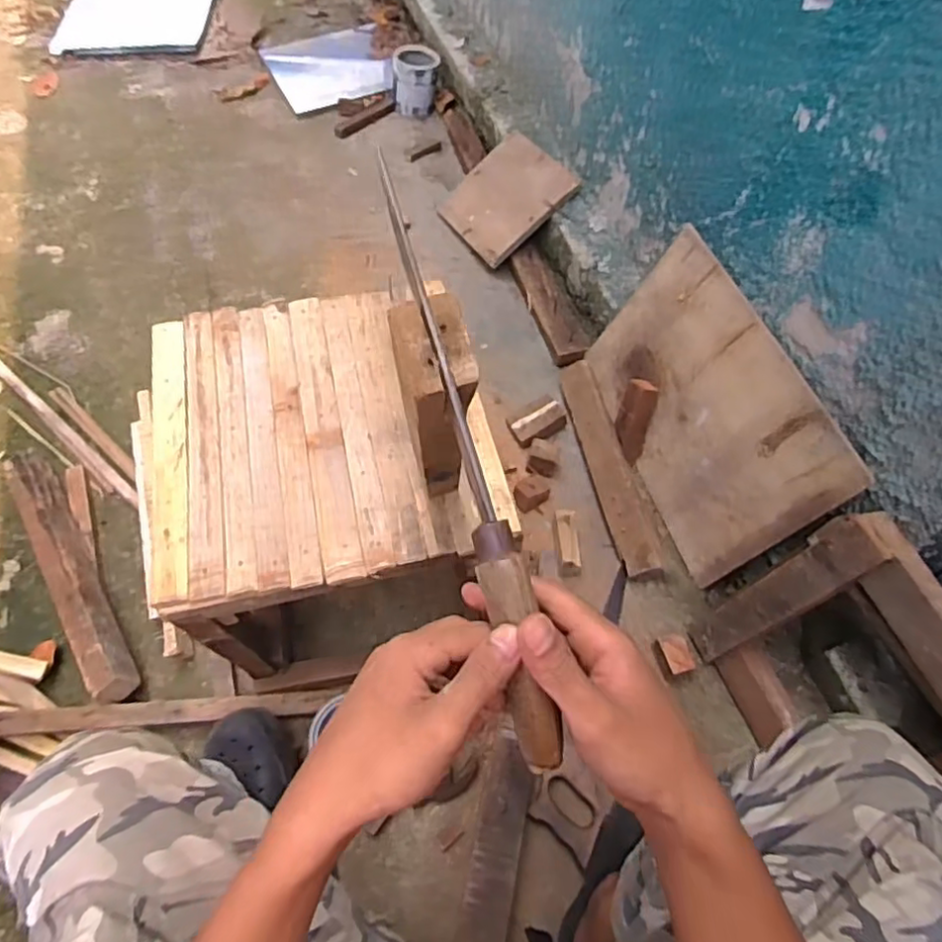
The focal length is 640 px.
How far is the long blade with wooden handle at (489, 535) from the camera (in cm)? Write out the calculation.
Edge pixels: (380, 147), (529, 766)
True size ≈ 35.4 cm
Size in pixels = sqrt((529 - 380)^2 + (766 - 147)^2) = 637 px
Distance = focal length * true size / size in pixels = 640 * 35.4 / 637 = 35.6 cm
